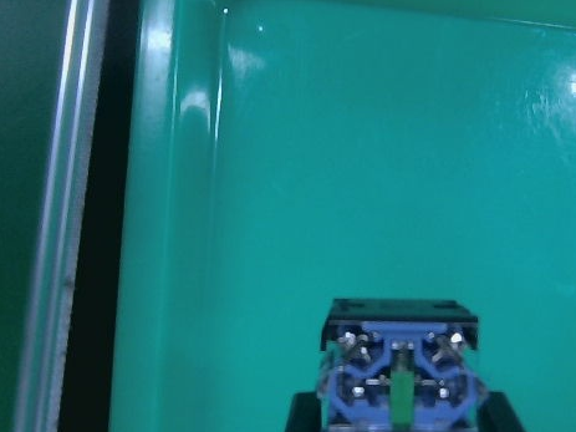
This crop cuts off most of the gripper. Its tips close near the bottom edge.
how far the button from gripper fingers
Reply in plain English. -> The button sits 0.032 m from the gripper's fingertips.
